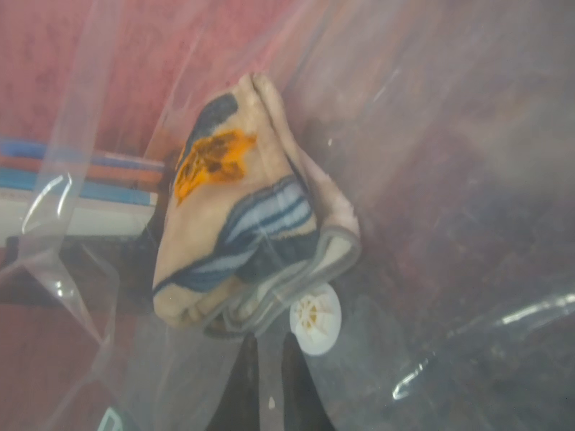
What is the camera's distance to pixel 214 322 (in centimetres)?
23.1

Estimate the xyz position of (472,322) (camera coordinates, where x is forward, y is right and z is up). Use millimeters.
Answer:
(137, 99, -53)

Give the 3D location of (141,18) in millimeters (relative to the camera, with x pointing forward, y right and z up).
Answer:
(386, -246, 310)

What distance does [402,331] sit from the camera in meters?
0.160

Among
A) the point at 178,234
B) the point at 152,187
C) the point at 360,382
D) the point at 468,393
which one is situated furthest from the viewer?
the point at 152,187

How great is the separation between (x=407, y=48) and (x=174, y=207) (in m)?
0.254

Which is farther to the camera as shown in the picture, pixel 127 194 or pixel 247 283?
pixel 127 194

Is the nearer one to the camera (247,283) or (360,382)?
(360,382)

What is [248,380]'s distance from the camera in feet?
0.235

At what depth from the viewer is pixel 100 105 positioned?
467 millimetres

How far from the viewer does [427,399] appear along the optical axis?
142mm

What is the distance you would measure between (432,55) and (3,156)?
0.538m

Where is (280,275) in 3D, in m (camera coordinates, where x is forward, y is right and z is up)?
(0.206, -0.007, -0.047)

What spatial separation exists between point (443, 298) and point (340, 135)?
164 millimetres

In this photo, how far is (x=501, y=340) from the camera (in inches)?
5.03

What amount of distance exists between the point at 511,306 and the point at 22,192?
1.708 ft

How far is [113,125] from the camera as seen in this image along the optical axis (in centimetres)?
50.1

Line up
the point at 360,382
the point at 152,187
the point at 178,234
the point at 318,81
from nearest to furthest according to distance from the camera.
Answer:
the point at 360,382, the point at 178,234, the point at 318,81, the point at 152,187

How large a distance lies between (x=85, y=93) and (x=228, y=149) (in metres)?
0.434

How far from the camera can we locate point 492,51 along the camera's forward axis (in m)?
0.169

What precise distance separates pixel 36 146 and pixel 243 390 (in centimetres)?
48.5

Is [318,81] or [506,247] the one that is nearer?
[506,247]

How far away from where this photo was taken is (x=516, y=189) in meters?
0.140
